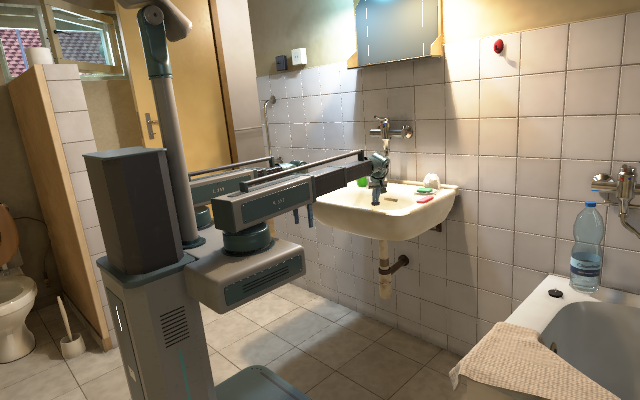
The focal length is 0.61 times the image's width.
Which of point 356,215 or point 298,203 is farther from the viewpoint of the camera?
point 356,215

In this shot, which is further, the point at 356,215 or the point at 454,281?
the point at 454,281

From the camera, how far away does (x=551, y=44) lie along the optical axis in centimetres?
137.4

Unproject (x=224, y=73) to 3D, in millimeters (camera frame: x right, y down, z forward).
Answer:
(-827, -1096, 3441)

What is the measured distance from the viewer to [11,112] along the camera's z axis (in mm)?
2620

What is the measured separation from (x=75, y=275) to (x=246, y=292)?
6.481 ft

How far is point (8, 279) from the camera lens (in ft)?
7.857

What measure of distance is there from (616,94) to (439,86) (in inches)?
24.91

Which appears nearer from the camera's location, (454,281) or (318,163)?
(318,163)

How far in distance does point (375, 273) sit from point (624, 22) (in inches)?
60.62

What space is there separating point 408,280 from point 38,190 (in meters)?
2.494

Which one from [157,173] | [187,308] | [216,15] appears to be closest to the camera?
[157,173]

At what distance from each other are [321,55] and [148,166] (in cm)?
146.5

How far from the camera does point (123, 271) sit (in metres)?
1.001

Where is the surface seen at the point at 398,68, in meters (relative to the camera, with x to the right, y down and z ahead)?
(0.362, -0.606, 1.831)

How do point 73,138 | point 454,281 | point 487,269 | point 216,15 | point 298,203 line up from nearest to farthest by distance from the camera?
point 298,203, point 487,269, point 454,281, point 73,138, point 216,15

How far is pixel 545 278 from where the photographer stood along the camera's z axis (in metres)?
1.539

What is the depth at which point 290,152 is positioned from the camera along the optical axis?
2.544 m

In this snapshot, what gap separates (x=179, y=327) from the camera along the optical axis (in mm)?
1036

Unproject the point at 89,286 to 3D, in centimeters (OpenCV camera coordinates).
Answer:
(-125.7, 47.2, 216.6)

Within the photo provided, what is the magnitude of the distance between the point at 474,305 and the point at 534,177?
665mm

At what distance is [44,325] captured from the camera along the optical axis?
2.628 metres

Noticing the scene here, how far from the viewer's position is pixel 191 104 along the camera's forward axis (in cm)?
318.0
